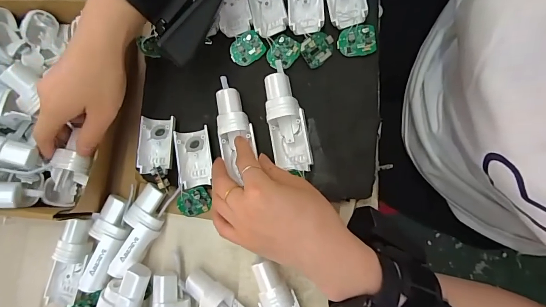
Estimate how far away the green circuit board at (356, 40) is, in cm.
34.0
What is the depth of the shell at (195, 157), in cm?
34.0
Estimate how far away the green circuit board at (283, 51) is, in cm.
35.0
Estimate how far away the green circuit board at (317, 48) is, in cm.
34.4
